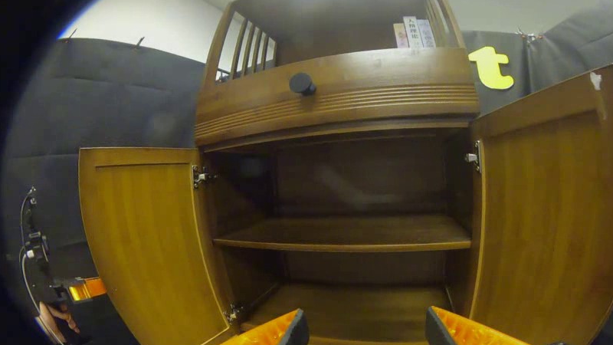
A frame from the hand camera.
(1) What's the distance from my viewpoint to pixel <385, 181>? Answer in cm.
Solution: 64.3
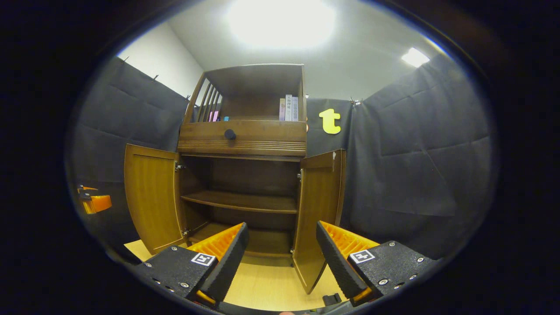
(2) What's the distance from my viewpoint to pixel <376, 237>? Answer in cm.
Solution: 56.7
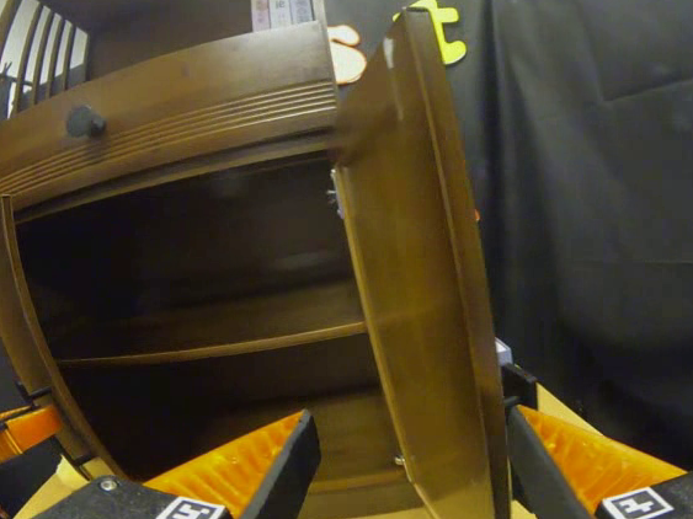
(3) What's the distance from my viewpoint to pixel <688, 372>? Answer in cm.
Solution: 49.7
